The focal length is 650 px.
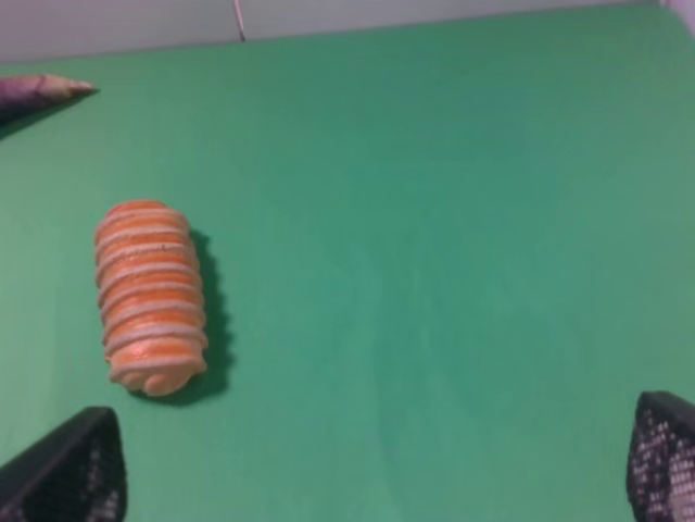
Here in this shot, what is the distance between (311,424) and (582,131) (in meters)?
0.323

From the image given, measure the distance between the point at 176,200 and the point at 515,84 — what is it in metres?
0.304

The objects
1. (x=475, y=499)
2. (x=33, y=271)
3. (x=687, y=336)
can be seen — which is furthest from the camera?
(x=33, y=271)

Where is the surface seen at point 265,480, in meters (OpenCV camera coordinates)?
(-0.042, 0.114, 0.351)

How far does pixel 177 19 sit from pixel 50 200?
0.729 feet

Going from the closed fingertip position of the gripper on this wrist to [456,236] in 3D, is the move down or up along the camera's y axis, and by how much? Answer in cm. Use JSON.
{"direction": "up", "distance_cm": 5.1}

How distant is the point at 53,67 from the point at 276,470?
0.481 m

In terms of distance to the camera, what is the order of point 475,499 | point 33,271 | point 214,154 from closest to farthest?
point 475,499 < point 33,271 < point 214,154

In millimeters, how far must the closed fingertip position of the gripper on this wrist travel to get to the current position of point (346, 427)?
255

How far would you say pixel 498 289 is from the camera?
16.69 inches

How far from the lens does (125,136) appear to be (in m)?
0.561

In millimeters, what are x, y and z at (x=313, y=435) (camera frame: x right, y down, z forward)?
(-18, 95, 366)

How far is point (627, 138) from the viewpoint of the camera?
513 millimetres

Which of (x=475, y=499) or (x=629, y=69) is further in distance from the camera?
(x=629, y=69)

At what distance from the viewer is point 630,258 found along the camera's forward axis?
0.433 metres

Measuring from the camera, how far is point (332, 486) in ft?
1.134

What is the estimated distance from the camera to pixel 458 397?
1.229ft

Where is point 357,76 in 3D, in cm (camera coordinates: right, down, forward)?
(1.2, -17.1, 59.7)

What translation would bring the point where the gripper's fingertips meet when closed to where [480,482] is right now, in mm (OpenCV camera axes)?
(66, 82, 222)

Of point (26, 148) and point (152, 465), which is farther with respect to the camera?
point (26, 148)

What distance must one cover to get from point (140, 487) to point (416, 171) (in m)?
0.295

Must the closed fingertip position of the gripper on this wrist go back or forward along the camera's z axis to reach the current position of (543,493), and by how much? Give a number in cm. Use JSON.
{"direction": "forward", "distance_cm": 21.6}

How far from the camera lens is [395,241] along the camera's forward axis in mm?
458

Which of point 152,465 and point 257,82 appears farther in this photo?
point 257,82

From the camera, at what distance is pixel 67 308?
440 millimetres

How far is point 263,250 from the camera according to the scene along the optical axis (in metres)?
0.462

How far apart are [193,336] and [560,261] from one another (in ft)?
0.793
